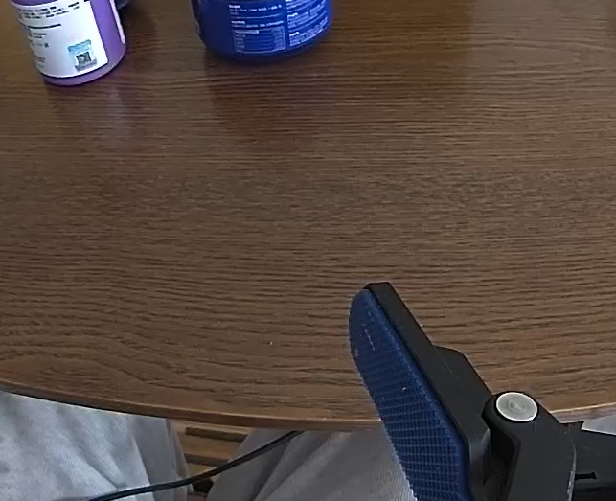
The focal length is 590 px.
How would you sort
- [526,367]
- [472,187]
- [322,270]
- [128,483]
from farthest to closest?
1. [128,483]
2. [472,187]
3. [322,270]
4. [526,367]

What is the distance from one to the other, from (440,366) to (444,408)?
1.0 centimetres

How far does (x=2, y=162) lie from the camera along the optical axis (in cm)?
30.8

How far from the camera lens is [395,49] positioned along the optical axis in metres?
0.354

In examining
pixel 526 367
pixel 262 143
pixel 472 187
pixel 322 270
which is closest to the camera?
pixel 526 367

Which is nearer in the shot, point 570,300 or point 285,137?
point 570,300

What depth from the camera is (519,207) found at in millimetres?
272

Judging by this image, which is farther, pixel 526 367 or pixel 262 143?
pixel 262 143

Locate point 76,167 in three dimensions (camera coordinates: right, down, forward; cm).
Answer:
(-12.6, -4.4, 30.2)

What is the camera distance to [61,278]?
25.7 centimetres

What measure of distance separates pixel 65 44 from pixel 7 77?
0.078 m

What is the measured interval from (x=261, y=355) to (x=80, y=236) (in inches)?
4.36

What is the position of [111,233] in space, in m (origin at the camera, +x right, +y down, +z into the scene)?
(-0.094, -0.007, 0.274)

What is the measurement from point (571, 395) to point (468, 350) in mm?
47

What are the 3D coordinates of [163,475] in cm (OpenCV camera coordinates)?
(-9.6, 16.9, 40.4)

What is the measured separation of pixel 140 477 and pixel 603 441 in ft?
1.153

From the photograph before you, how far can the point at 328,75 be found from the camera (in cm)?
34.2

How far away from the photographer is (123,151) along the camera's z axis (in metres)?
0.308

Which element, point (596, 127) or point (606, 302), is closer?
point (606, 302)

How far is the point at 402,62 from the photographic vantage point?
34.6 centimetres

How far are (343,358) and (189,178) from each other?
0.126 meters

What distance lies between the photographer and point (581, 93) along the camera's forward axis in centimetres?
31.9

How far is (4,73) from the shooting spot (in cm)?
36.6
